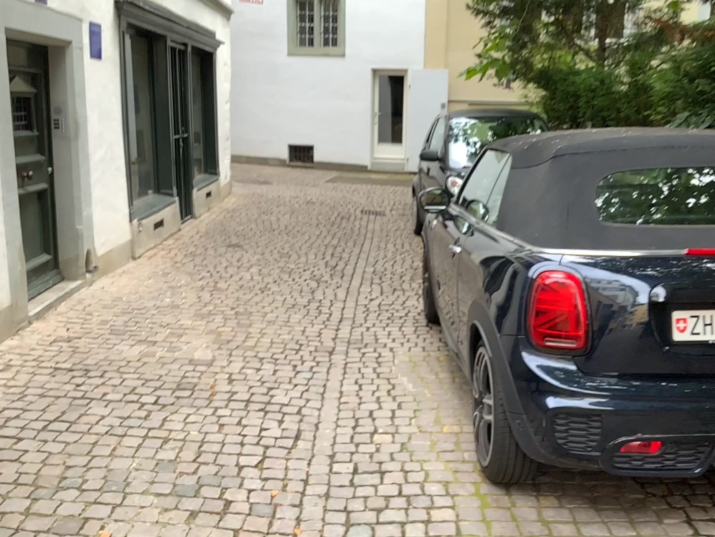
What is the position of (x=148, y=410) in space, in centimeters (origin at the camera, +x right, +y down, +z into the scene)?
(-100, 68, 373)

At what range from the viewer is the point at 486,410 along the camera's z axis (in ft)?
10.6

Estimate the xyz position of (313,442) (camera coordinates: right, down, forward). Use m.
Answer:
(-0.20, 0.79, 3.48)

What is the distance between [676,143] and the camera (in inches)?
115

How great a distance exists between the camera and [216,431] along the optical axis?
353cm

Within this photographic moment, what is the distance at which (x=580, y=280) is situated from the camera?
267 centimetres

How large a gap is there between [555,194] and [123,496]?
2.07 m

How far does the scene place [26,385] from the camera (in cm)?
397

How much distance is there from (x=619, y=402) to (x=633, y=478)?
0.59m

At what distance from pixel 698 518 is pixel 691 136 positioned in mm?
1447

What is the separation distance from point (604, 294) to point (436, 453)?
115 centimetres

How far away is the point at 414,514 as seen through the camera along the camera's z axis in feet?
9.40

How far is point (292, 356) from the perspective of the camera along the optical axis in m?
4.65

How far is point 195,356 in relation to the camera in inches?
180

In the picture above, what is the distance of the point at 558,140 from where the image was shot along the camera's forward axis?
10.3 ft

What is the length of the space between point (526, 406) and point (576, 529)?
47 centimetres

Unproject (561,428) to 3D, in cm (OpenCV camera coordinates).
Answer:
(72, 56, 268)
